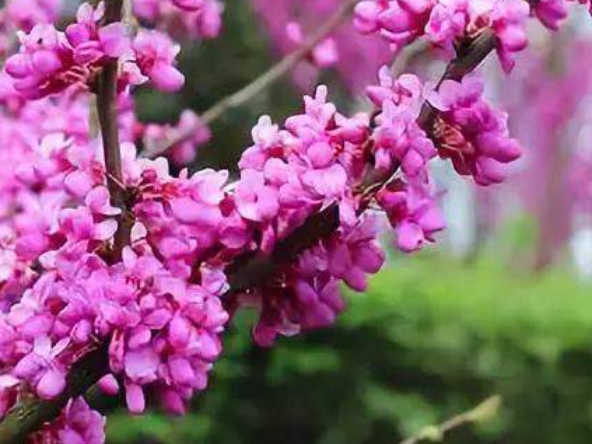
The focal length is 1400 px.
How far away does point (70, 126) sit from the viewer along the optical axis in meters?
1.88

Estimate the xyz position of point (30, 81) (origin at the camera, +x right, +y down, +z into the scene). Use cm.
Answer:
(-20, -11, 106)

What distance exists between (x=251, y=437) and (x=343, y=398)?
37 cm

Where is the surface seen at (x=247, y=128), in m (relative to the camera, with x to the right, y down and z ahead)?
(-0.15, -0.28, 4.24)

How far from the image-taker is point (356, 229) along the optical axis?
43.0 inches

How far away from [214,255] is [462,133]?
0.21 m

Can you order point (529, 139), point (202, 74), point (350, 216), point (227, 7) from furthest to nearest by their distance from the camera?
1. point (529, 139)
2. point (227, 7)
3. point (202, 74)
4. point (350, 216)

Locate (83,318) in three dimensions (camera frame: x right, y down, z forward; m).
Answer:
(-0.16, 0.07, 1.05)

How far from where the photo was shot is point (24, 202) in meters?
1.85

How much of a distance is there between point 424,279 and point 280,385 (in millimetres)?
768

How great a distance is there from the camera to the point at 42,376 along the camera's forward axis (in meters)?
1.06

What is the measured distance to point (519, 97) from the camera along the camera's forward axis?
9853 millimetres

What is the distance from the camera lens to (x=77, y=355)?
1.08 m

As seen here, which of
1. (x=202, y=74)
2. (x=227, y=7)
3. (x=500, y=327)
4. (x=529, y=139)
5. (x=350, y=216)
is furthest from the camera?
(x=529, y=139)

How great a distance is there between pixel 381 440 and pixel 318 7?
3.80 m

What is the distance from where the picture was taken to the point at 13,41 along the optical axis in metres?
2.28

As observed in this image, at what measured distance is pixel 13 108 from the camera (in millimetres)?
2105

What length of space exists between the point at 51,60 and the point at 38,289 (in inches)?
6.9

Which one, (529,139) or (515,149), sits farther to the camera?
(529,139)

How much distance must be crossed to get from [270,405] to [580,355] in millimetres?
1250

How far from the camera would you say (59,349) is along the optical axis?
1.05 meters

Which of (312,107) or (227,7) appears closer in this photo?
(312,107)
